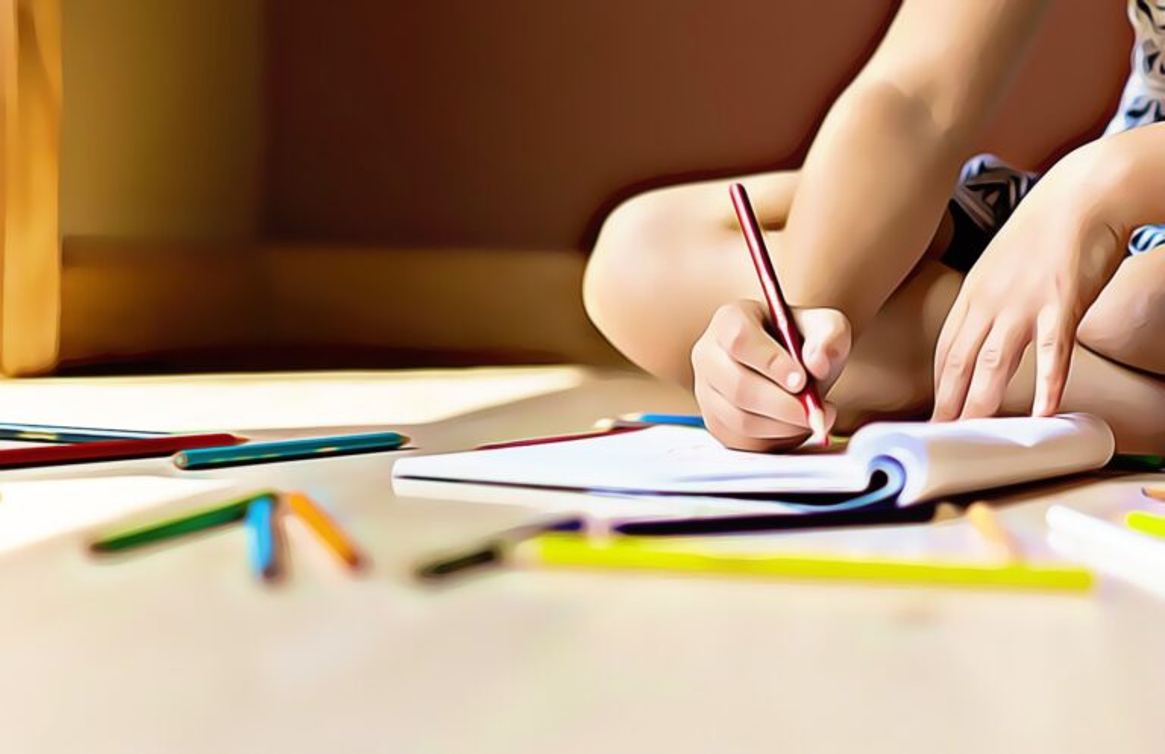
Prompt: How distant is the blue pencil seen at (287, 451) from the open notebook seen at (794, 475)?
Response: roughly 27 cm

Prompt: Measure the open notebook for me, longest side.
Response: roughly 33 cm

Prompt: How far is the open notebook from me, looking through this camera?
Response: roughly 80 cm

